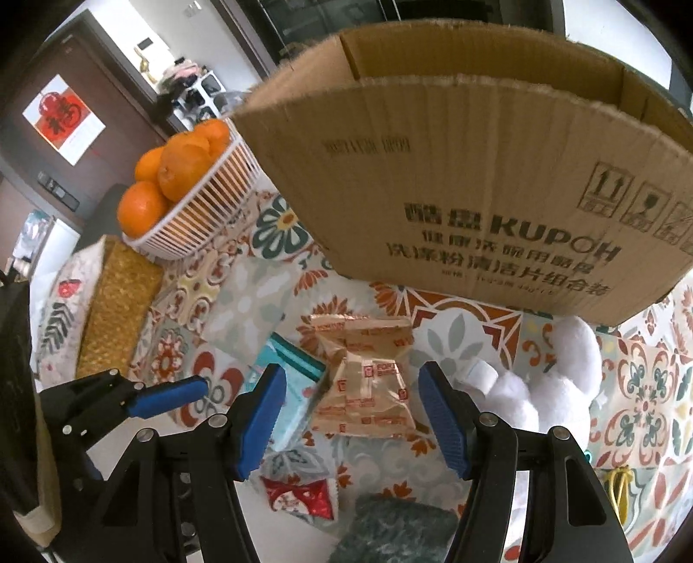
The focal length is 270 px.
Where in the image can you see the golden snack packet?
[368, 381]

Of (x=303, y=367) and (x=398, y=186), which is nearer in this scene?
(x=398, y=186)

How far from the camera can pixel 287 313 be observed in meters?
0.224

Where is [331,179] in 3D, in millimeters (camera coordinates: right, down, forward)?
(-8, -51, 107)

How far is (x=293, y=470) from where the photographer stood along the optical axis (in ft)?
0.555

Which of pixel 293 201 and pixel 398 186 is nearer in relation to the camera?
pixel 398 186

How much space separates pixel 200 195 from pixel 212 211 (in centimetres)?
2.8

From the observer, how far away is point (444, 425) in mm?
83

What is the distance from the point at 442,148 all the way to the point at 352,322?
0.129 m

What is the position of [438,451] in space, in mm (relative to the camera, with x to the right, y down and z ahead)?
(58, 99, 147)

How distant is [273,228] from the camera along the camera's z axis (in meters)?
0.274

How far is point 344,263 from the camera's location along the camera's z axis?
0.189m

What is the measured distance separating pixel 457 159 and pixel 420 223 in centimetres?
4.3

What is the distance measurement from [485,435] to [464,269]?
0.097m

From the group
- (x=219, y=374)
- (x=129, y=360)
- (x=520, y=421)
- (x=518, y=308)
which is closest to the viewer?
(x=520, y=421)

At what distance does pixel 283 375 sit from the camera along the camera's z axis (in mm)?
117

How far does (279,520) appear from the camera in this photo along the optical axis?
0.153m

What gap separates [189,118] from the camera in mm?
1252
